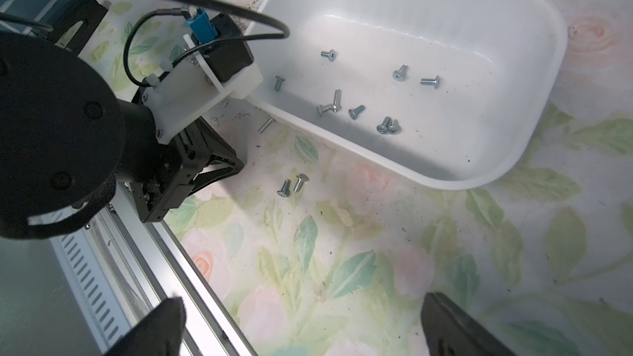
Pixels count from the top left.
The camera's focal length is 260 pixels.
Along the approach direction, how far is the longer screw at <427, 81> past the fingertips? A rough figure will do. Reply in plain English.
Roughly 197 millimeters ahead of the tips.
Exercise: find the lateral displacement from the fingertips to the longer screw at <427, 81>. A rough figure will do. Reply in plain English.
For the longer screw at <427, 81>: 129 millimeters right.
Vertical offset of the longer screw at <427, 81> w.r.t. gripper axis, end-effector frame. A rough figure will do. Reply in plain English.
Move 39 millimeters up.
